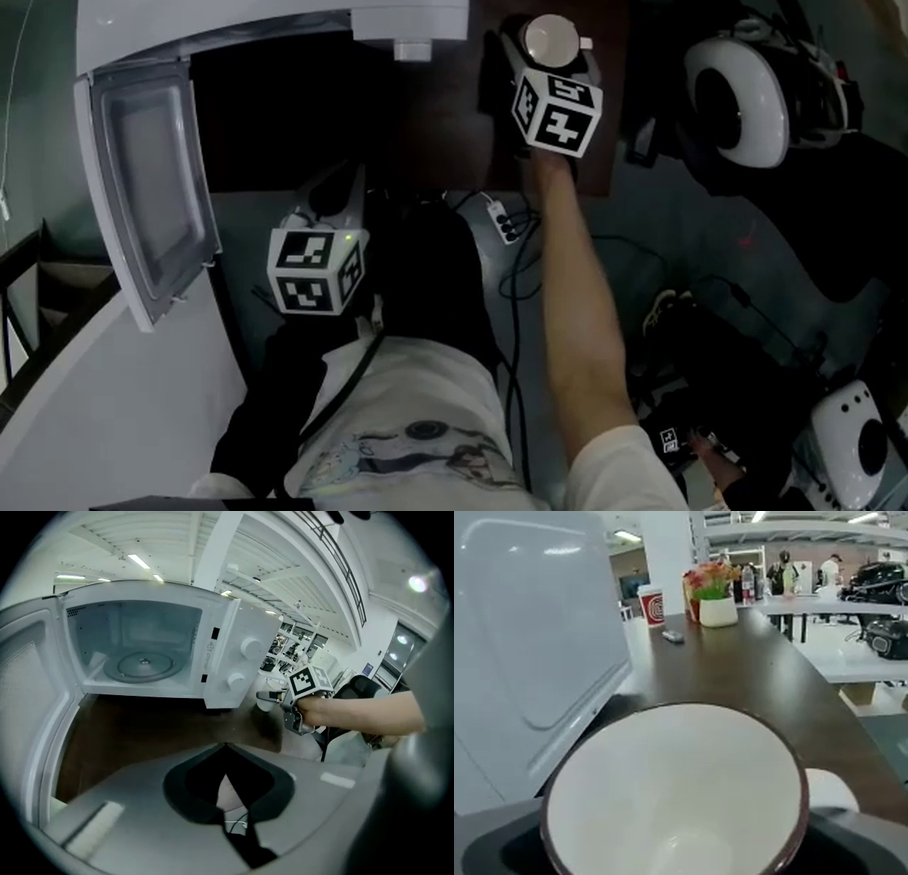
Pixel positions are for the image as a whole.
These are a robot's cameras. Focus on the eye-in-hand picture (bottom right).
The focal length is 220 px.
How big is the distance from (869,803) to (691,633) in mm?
530

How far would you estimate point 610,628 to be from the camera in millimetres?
290

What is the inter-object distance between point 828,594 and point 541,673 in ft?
5.358

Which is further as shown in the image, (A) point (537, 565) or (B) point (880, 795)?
(A) point (537, 565)

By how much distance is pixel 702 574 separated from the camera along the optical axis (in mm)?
536

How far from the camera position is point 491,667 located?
0.125 meters

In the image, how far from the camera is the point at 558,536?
7.39 inches

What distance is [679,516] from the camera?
0.837 meters

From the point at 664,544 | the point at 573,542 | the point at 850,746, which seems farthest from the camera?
the point at 664,544

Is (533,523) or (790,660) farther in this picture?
(790,660)

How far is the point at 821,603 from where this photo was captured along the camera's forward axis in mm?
1010

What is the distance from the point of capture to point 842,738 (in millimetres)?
159

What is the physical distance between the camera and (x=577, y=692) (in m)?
0.217

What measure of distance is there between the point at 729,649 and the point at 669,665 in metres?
0.121

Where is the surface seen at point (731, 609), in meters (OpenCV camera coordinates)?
(0.142, -0.237, 0.607)

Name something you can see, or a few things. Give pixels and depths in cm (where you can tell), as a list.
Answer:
- dark brown table (762, 673): 29.2 cm
- red cup (652, 604)
- small potted plant (718, 598): 59.2 cm

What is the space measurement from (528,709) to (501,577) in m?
0.104

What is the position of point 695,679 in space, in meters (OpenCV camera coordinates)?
(0.020, -0.019, 0.303)
